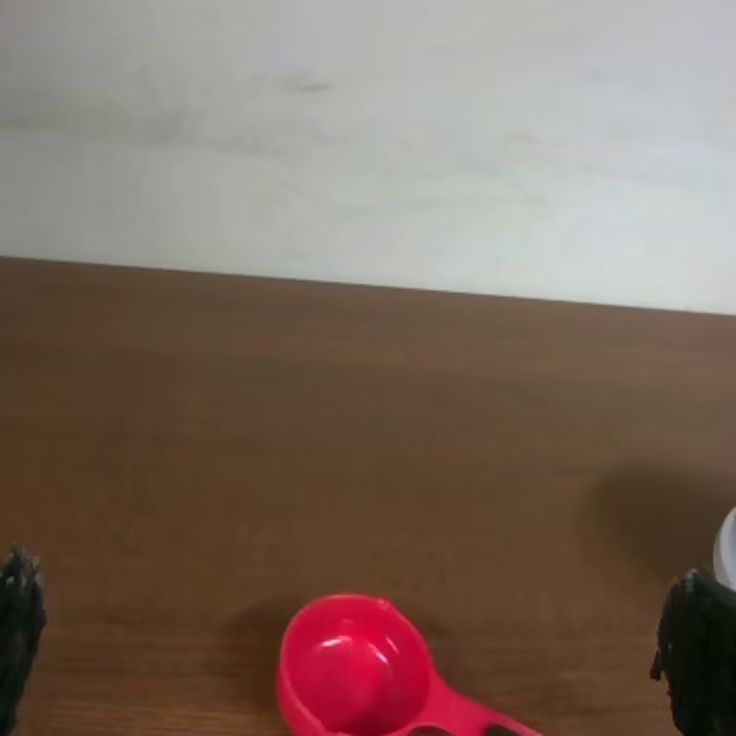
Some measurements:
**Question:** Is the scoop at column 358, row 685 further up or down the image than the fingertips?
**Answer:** down

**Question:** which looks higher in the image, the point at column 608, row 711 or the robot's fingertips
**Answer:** the robot's fingertips

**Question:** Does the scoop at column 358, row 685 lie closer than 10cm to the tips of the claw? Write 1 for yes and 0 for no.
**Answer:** 0

